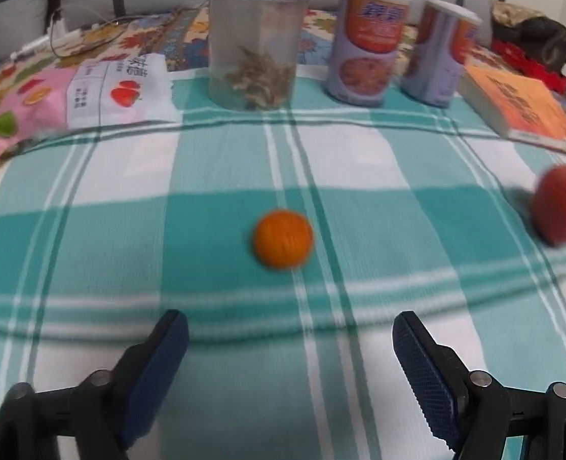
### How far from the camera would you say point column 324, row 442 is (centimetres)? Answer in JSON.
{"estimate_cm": 11.4}

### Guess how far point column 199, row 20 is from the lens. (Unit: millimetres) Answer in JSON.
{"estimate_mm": 706}

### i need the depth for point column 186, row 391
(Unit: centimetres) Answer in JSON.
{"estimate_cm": 12.4}

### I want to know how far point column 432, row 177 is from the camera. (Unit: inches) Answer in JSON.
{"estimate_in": 8.9}

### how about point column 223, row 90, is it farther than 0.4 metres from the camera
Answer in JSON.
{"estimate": false}

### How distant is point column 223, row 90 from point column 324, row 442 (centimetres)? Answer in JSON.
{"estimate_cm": 27.5}

